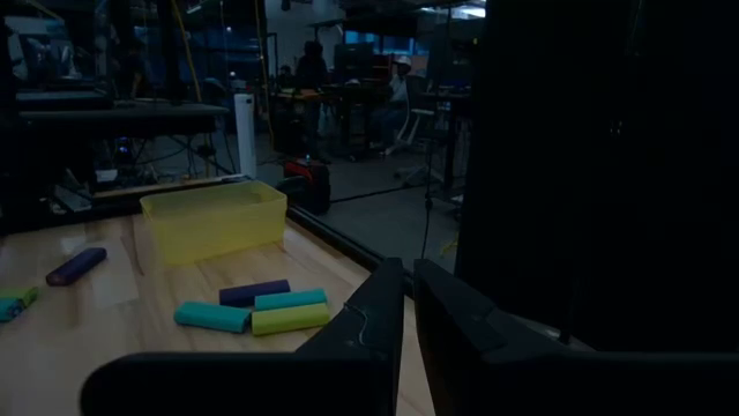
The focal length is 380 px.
> If the gripper needs to retreat from the purple block near (x=237, y=296), does it go right or left from the camera's viewpoint?
right
> Suppose the yellow tray near (x=211, y=221) gets bumped leftward in the photo. Does that move it toward the centre?
no
> Suppose someone pokes the yellow tray near (x=211, y=221) so it slides left in the picture; does it go away from the centre or toward the centre of the frame?
away from the centre
